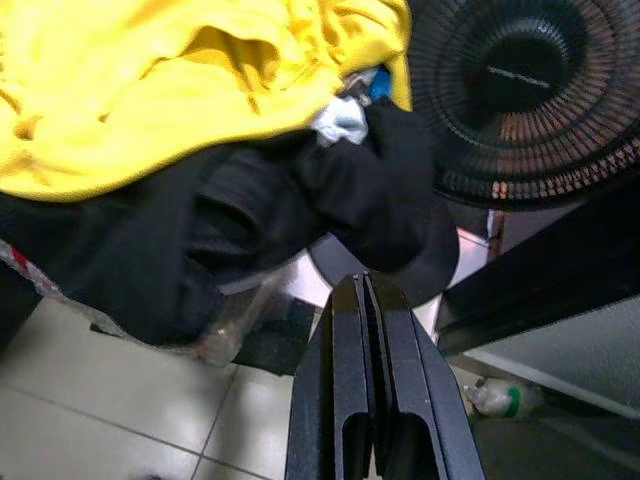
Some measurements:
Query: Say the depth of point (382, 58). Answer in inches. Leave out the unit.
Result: 10.5
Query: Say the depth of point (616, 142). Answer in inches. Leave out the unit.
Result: 16.9
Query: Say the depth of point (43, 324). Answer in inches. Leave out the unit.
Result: 26.0
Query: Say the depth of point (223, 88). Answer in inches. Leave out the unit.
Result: 8.8
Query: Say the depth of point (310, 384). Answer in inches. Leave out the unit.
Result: 3.0
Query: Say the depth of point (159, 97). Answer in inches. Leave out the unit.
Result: 8.1
